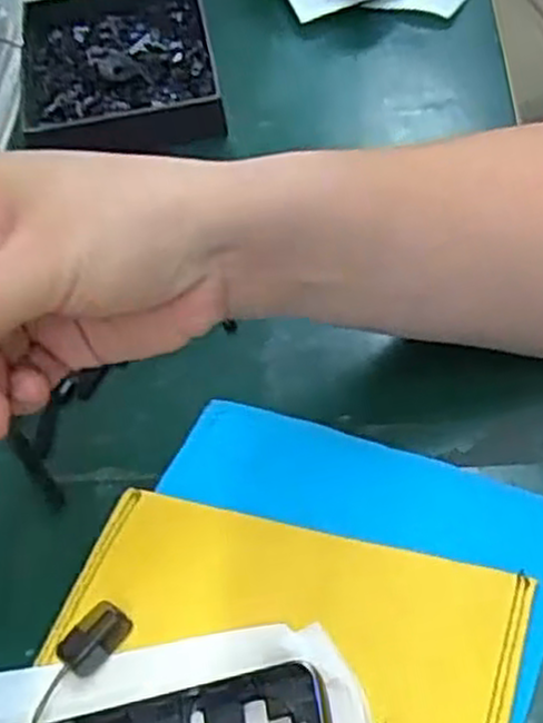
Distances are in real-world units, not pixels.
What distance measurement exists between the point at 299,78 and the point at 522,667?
397 millimetres

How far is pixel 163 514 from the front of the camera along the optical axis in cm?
34.8

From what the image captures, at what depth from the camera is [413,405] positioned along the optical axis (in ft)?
1.210

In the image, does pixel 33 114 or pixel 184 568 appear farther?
pixel 33 114

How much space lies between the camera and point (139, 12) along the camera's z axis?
58.4cm

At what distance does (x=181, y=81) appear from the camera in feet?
1.744

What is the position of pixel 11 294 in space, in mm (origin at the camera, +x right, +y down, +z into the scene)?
(-75, -19, 266)

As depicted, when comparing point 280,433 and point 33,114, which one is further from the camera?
point 33,114

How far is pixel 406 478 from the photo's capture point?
343mm

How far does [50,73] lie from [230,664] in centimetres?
40.4

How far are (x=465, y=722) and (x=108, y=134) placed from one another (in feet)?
1.220

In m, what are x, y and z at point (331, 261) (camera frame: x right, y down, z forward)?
(0.023, -0.035, 0.311)

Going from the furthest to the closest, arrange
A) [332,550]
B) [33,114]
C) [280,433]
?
[33,114] → [280,433] → [332,550]

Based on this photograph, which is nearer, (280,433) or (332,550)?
(332,550)

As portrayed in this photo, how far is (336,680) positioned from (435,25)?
42.2 cm

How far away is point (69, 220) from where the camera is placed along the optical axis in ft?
0.896

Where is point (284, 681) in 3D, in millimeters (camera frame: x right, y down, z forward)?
(5, 112, 286)

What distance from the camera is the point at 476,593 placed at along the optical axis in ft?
0.984

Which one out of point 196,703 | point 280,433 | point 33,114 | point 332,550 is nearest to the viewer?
point 196,703

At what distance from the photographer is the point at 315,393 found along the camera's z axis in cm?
38.1

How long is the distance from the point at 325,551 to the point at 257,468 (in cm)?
5.0

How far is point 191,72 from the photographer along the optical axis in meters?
0.533

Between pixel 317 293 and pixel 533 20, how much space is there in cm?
63.7
